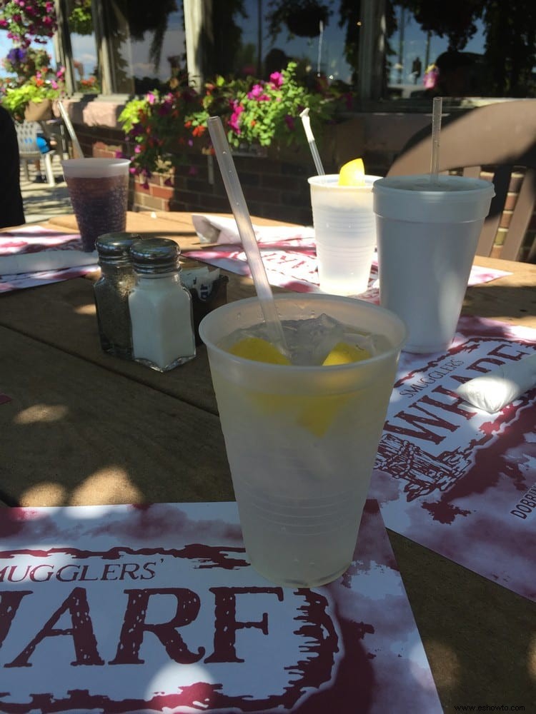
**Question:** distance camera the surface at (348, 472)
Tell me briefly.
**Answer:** Close to 426mm.

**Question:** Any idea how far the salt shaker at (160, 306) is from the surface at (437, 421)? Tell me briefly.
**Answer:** Just about 201mm.

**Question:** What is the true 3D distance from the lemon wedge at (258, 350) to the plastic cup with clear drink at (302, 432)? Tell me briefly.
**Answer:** roughly 45mm

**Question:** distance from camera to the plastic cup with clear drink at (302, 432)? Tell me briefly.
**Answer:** Looks like 410mm.

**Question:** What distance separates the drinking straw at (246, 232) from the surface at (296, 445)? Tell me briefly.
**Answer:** roughly 128mm

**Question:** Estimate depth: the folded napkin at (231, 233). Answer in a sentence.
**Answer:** The camera is 1000mm from the folded napkin at (231, 233).

